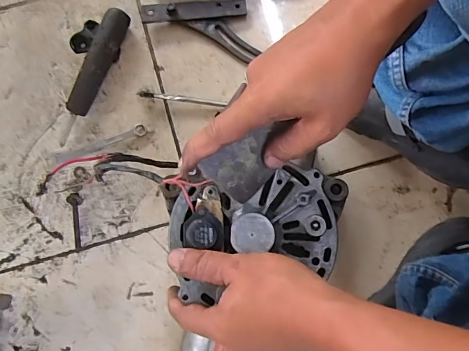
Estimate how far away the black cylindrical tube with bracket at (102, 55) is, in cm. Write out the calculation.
Opposite edges: (110, 8), (75, 115)
Physical size parallel to the image plane ≈ 16.9 cm
Size in pixels = √((110 − 75)² + (115 − 8)²) = 113 px
Focal length ≈ 400 px
Depth = focal length × physical size ÷ size in pixels = 400 × 16.9 ÷ 113 = 59.8 cm
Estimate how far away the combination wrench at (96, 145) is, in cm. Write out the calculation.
Opposite edges: (54, 160), (146, 128)
Physical size parallel to the image plane ≈ 14.2 cm
Size in pixels = √((146 − 54)² + (160 − 128)²) = 97 px
Depth = focal length × physical size ÷ size in pixels = 400 × 14.2 ÷ 97 = 58.6 cm
